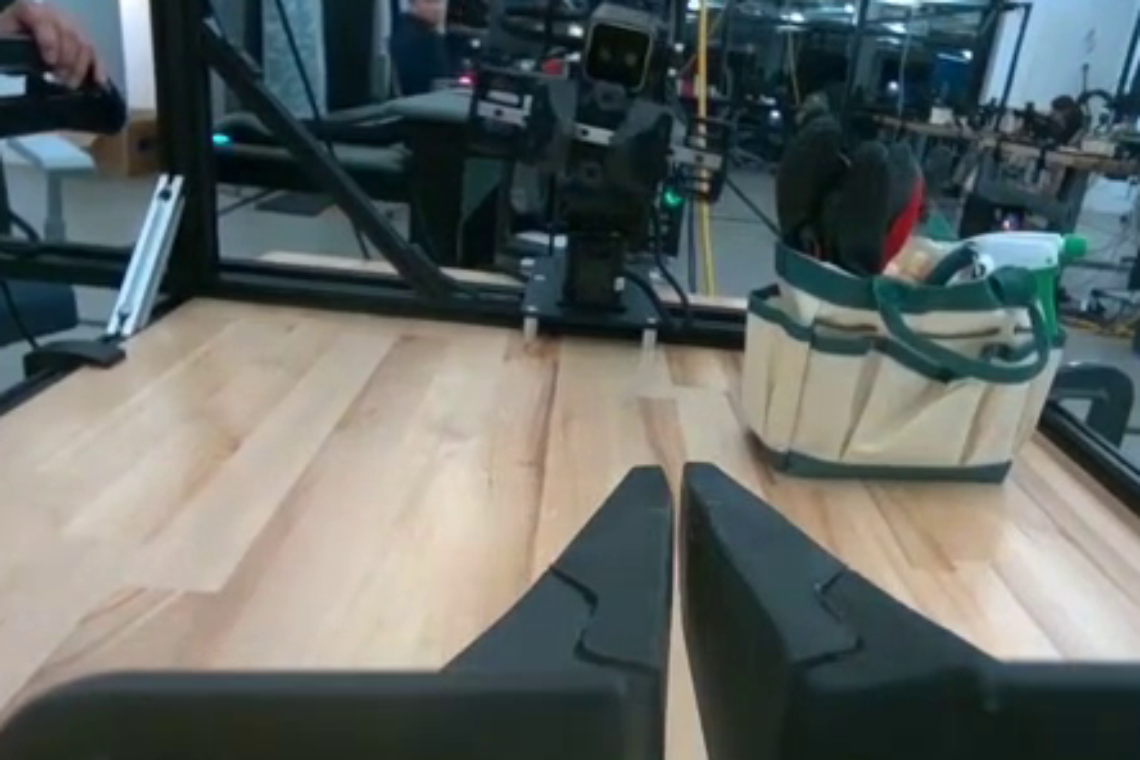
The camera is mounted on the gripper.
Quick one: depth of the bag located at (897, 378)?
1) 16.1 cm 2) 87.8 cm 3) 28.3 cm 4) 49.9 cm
4)
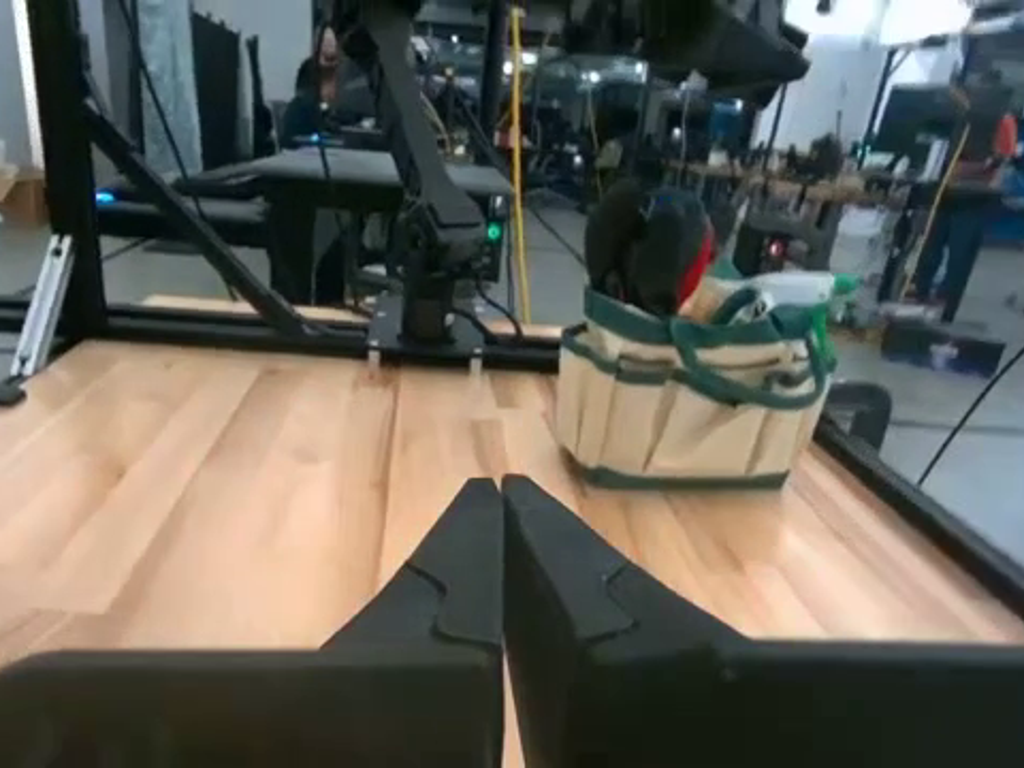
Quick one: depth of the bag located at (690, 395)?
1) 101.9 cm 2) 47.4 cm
2)
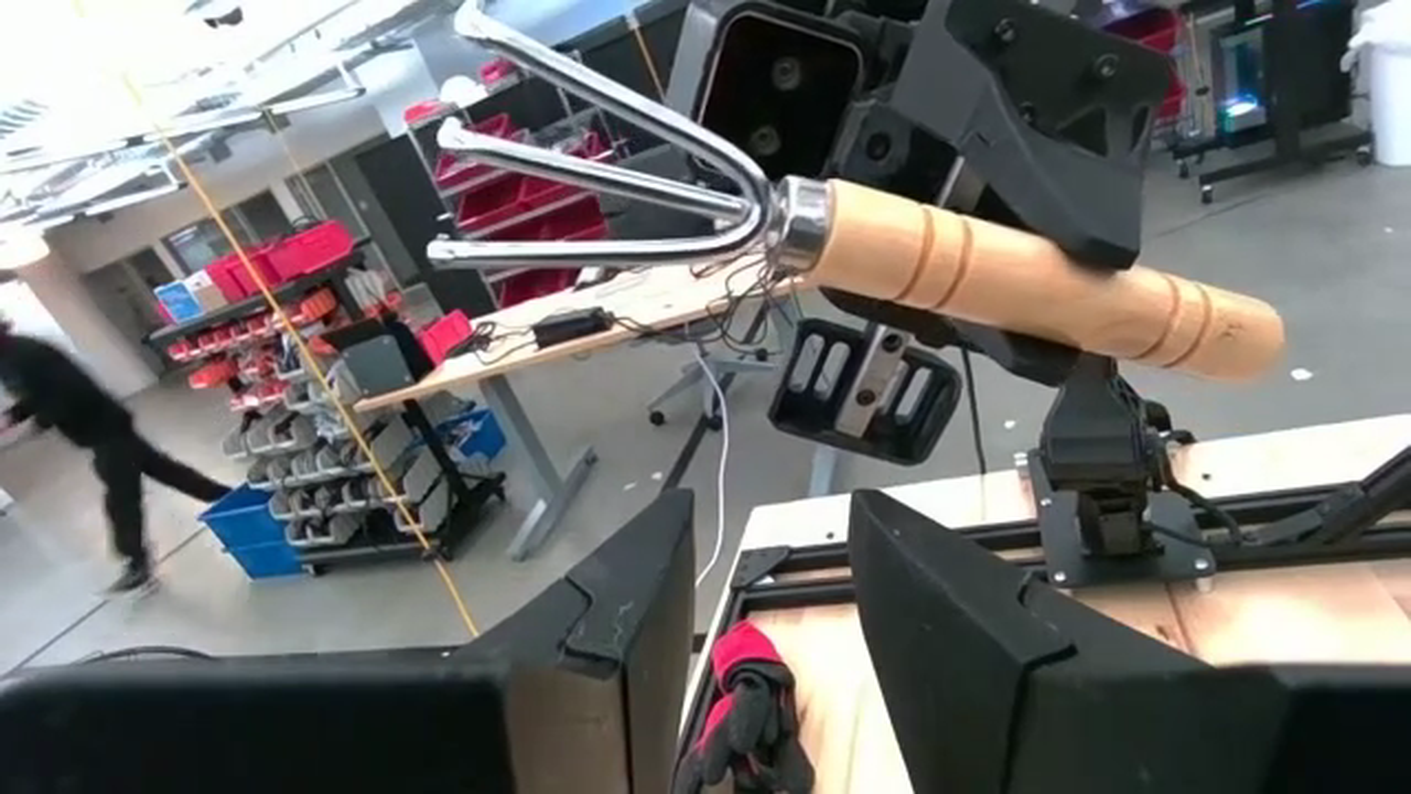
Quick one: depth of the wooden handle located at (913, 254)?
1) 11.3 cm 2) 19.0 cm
1)
